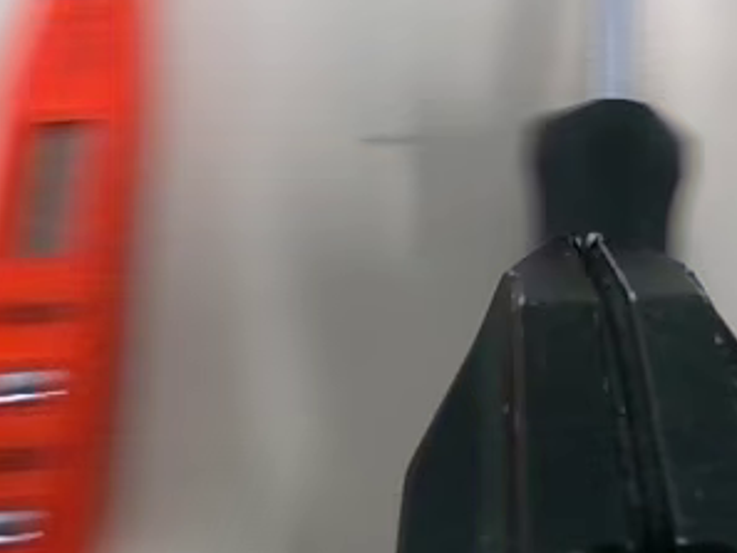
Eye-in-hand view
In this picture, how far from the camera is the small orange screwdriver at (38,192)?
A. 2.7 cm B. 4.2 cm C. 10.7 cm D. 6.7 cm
C
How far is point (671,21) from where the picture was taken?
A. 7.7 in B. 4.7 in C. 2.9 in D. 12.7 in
B
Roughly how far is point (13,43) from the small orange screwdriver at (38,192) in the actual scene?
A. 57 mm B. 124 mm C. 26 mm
C
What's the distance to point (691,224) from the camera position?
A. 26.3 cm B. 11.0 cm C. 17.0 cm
B
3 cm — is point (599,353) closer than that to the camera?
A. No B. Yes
A
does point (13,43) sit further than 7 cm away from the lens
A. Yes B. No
A
